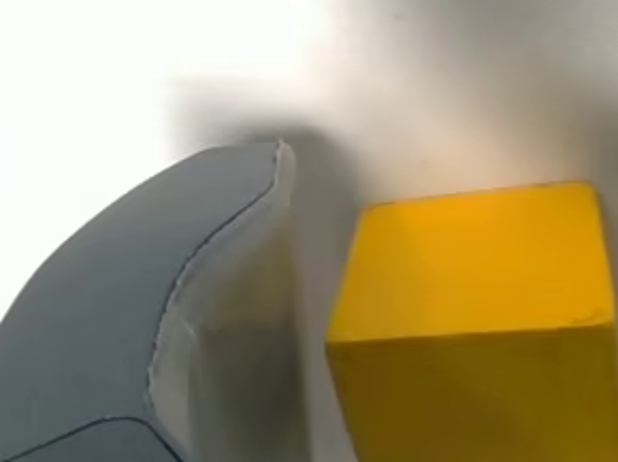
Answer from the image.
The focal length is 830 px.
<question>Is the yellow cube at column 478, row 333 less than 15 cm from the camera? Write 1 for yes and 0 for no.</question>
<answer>1</answer>
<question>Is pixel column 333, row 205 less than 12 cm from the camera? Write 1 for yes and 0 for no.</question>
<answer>0</answer>
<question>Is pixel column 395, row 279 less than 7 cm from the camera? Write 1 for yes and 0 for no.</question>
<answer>0</answer>
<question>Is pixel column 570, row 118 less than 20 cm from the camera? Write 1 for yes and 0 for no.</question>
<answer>1</answer>
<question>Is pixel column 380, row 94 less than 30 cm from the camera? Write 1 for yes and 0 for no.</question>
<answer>1</answer>
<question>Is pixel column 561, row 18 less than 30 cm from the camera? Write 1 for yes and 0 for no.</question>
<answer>1</answer>
